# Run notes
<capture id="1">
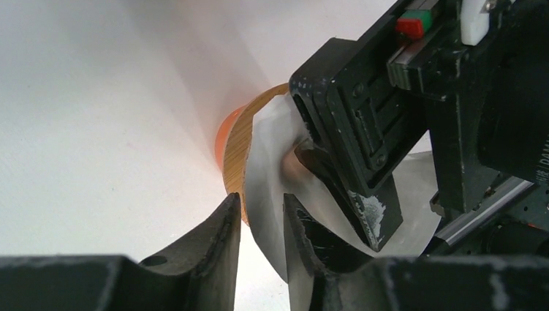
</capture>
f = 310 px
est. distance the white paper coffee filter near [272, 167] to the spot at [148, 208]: 202 mm.
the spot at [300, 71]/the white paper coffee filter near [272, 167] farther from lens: The white paper coffee filter near [272, 167].
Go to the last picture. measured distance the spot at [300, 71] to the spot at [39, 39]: 283 mm.
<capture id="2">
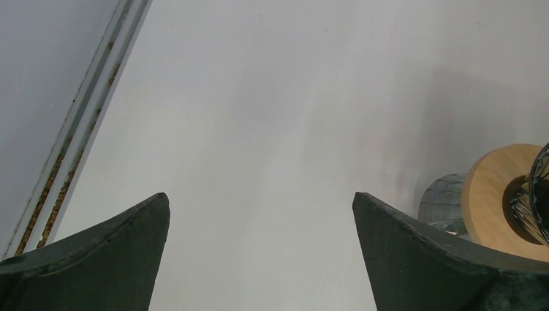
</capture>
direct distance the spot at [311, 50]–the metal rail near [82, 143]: 321 mm.
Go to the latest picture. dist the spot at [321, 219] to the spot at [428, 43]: 286 mm.
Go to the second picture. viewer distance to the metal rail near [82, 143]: 393 mm.
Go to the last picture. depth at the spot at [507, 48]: 447 mm.
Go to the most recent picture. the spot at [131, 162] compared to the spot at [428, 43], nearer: The spot at [131, 162].
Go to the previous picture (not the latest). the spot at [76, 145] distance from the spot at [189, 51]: 135 mm.
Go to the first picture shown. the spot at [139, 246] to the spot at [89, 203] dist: 62 mm.
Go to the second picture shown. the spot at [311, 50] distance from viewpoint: 424 mm.
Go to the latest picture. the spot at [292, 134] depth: 393 mm.
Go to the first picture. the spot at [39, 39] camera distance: 262 mm.
